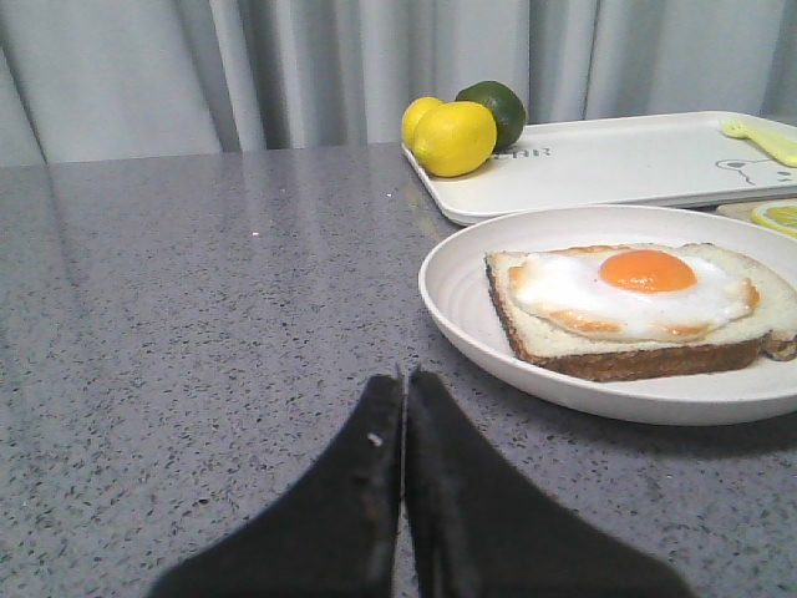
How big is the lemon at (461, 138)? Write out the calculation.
Real span ~ 7.1 cm
Endpoints: (414, 138), (495, 138)
Span in pixels = 495 - 414 = 81 px
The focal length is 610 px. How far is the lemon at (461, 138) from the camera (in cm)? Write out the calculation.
Depth = focal length * real span / span in pixels = 610 * 7.1 / 81 = 53.5 cm
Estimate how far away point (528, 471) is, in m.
0.21
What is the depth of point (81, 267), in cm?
40.2
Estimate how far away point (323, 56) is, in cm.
68.5
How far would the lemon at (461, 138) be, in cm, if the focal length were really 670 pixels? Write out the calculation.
Depth = focal length * real span / span in pixels = 670 * 7.1 / 81 = 58.7 cm
